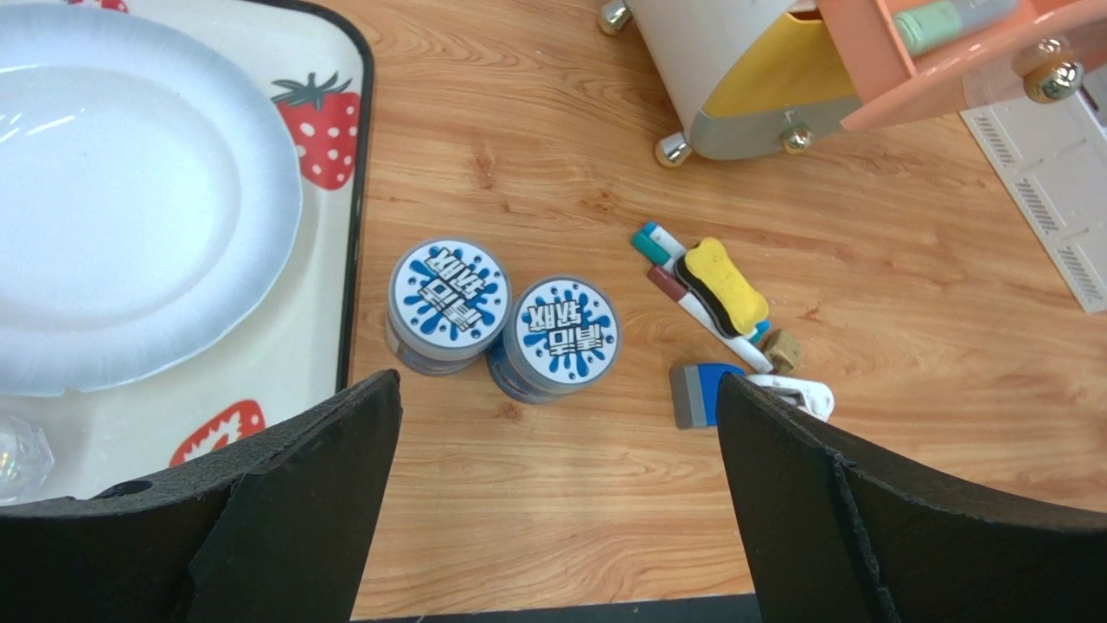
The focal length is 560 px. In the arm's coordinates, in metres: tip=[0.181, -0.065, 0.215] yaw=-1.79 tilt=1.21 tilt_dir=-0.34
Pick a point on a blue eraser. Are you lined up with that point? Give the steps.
Blue eraser: pixel (702, 393)
Where the gripper would land, going straight down: (452, 448)
Offset right in the image ≈ 0.161 m
Offset up in the image ≈ 0.041 m
Image right, in the arm's axes = (cos(yaw), sin(yaw)) = (cos(-1.79), sin(-1.79)) = (-0.217, -0.976)
Image up, in the arm's axes = (-sin(yaw), cos(yaw)) = (0.976, -0.217)
Move = offset right × image right + offset up × image up = 0.161 × (-0.217, -0.976) + 0.041 × (0.976, -0.217) = (0.005, -0.166) m
Goal = tip + move = (0.181, -0.065) + (0.005, -0.166) = (0.186, -0.231) m
Distance to move = √(0.005² + (-0.166)²) = 0.166 m
Lined up (within 0.02 m)? 0.166 ≥ 0.02, so no
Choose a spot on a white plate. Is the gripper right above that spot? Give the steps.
White plate: pixel (117, 195)
Where the gripper would land, going straight down: (452, 448)
Offset right in the image ≈ -0.196 m
Offset up in the image ≈ 0.126 m
Image right, in the arm's axes = (cos(yaw), sin(yaw)) = (cos(-1.79), sin(-1.79)) = (-0.217, -0.976)
Image up, in the arm's axes = (-sin(yaw), cos(yaw)) = (0.976, -0.217)
Move = offset right × image right + offset up × image up = -0.196 × (-0.217, -0.976) + 0.126 × (0.976, -0.217) = (0.166, 0.164) m
Goal = tip + move = (0.181, -0.065) + (0.166, 0.164) = (0.347, 0.099) m
Distance to move = √(0.166² + 0.164²) = 0.233 m
Lined up (within 0.02 m)? 0.233 ≥ 0.02, so no
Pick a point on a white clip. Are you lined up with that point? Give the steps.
White clip: pixel (799, 389)
Where the gripper would land, going straight down: (452, 448)
Offset right in the image ≈ 0.238 m
Offset up in the image ≈ 0.048 m
Image right, in the arm's axes = (cos(yaw), sin(yaw)) = (cos(-1.79), sin(-1.79)) = (-0.217, -0.976)
Image up, in the arm's axes = (-sin(yaw), cos(yaw)) = (0.976, -0.217)
Move = offset right × image right + offset up × image up = 0.238 × (-0.217, -0.976) + 0.048 × (0.976, -0.217) = (-0.005, -0.243) m
Goal = tip + move = (0.181, -0.065) + (-0.005, -0.243) = (0.176, -0.308) m
Distance to move = √((-0.005)² + (-0.243)²) = 0.243 m
Lined up (within 0.02 m)? 0.243 ≥ 0.02, so no
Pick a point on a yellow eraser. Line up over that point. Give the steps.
Yellow eraser: pixel (721, 279)
Where the gripper would land, going straight down: (452, 448)
Offset right in the image ≈ 0.177 m
Offset up in the image ≈ 0.121 m
Image right, in the arm's axes = (cos(yaw), sin(yaw)) = (cos(-1.79), sin(-1.79)) = (-0.217, -0.976)
Image up, in the arm's axes = (-sin(yaw), cos(yaw)) = (0.976, -0.217)
Move = offset right × image right + offset up × image up = 0.177 × (-0.217, -0.976) + 0.121 × (0.976, -0.217) = (0.080, -0.199) m
Goal = tip + move = (0.181, -0.065) + (0.080, -0.199) = (0.261, -0.264) m
Distance to move = √(0.080² + (-0.199)²) = 0.214 m
Already lined up (within 0.02 m)? 0.214 ≥ 0.02, so no
